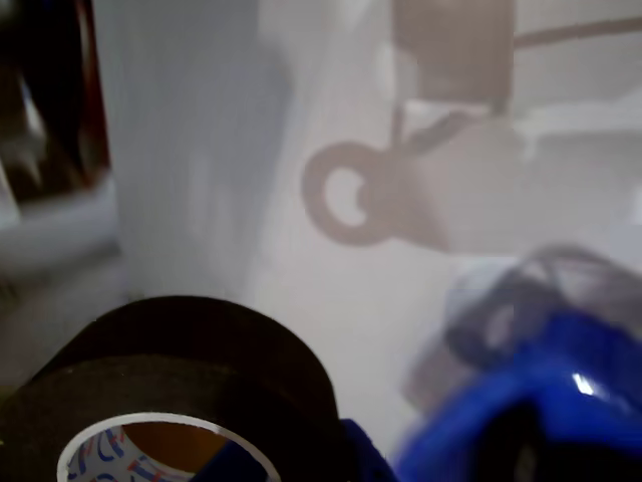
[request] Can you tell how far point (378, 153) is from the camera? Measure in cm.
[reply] 19.9cm
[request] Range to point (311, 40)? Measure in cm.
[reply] 19.7cm
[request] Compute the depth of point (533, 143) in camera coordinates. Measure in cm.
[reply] 14.9cm
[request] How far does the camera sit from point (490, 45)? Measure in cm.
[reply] 14.5cm
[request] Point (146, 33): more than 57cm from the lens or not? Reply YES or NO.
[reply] NO
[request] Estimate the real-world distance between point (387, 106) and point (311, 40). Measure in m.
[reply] 0.060m
